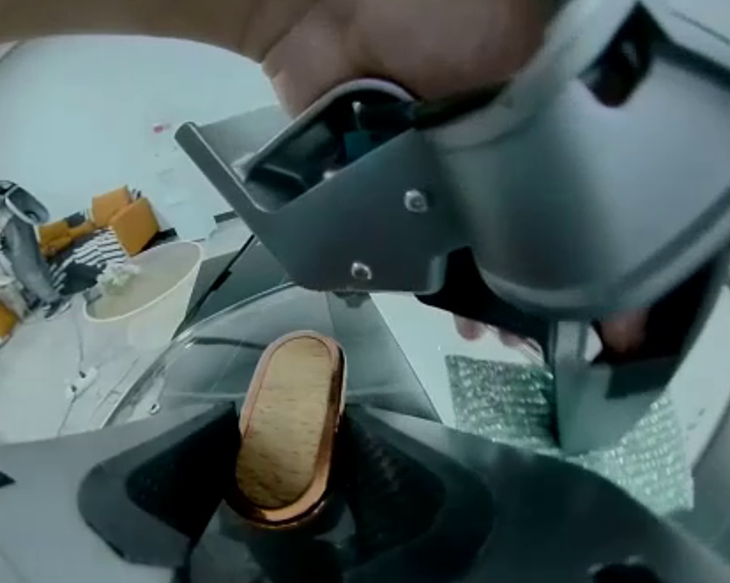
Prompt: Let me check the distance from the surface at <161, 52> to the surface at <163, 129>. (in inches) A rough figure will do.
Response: about 31 in

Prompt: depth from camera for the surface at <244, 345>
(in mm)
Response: about 204 mm

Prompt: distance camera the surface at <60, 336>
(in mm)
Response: about 1206 mm

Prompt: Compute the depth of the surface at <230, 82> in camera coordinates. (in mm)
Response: about 1777 mm

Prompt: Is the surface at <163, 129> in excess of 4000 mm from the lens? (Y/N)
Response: N

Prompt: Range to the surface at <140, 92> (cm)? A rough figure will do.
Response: about 149 cm

